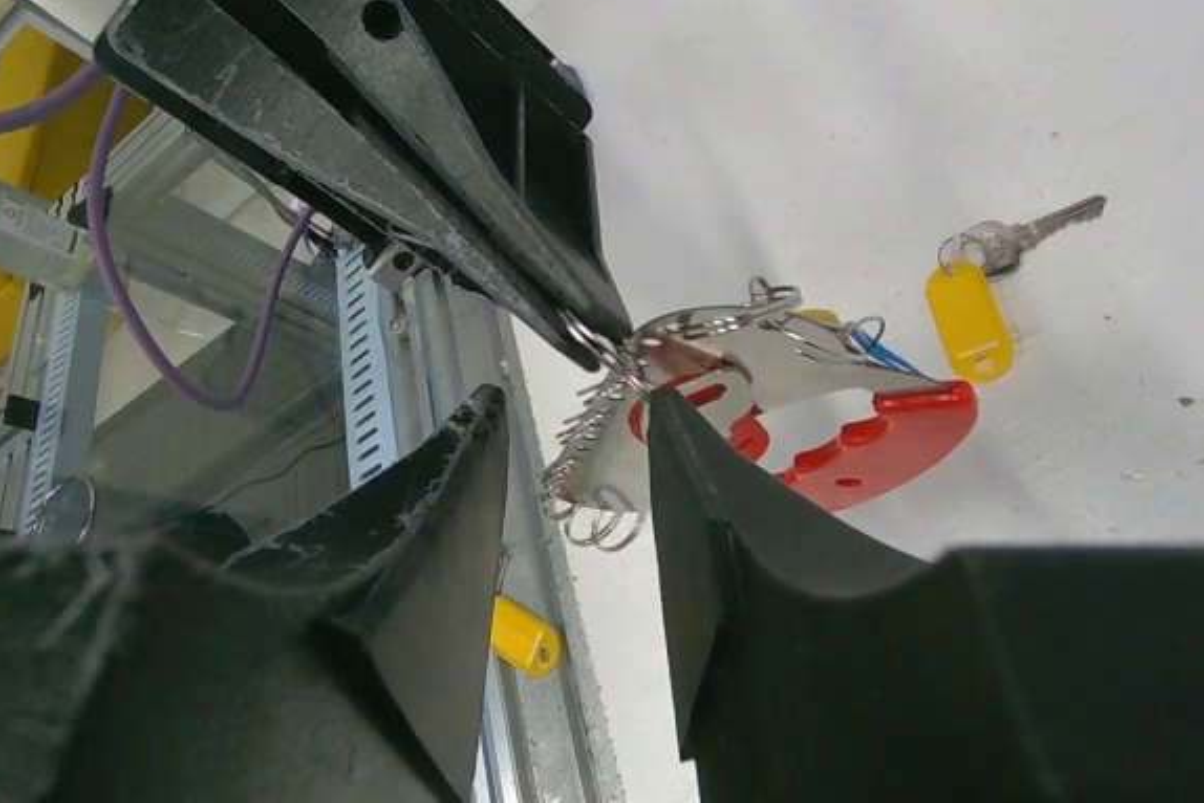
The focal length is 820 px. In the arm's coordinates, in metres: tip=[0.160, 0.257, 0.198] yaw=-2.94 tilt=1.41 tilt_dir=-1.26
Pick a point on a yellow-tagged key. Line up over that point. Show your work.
Yellow-tagged key: at (525, 640)
Going straight down, the gripper lands at: (874, 566)
Offset right in the image ≈ -0.150 m
Offset up in the image ≈ -0.016 m
Image right, in the arm's axes = (cos(yaw), sin(yaw)) = (cos(-2.94), sin(-2.94)) = (-0.980, -0.200)
Image up, in the arm's axes = (-sin(yaw), cos(yaw)) = (0.200, -0.980)
Move = offset right × image right + offset up × image up = -0.150 × (-0.980, -0.200) + (-0.016) × (0.200, -0.980) = (0.144, 0.046) m
Target = tip + move = (0.160, 0.257) + (0.144, 0.046) = (0.304, 0.303) m
Length of the move = √(0.144² + 0.046²) = 0.151 m
Lined up before the move (within 0.02 m)? 0.151 ≥ 0.02, so no
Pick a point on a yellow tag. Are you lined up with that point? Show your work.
Yellow tag: at (972, 330)
Going straight down, the gripper lands at: (874, 566)
Offset right in the image ≈ 0.049 m
Offset up in the image ≈ 0.077 m
Image right, in the arm's axes = (cos(yaw), sin(yaw)) = (cos(-2.94), sin(-2.94)) = (-0.980, -0.200)
Image up, in the arm's axes = (-sin(yaw), cos(yaw)) = (0.200, -0.980)
Move = offset right × image right + offset up × image up = 0.049 × (-0.980, -0.200) + 0.077 × (0.200, -0.980) = (-0.033, -0.085) m
Target = tip + move = (0.160, 0.257) + (-0.033, -0.085) = (0.127, 0.172) m
Length of the move = √((-0.033)² + (-0.085)²) = 0.091 m
Lined up (within 0.02 m)? 0.091 ≥ 0.02, so no
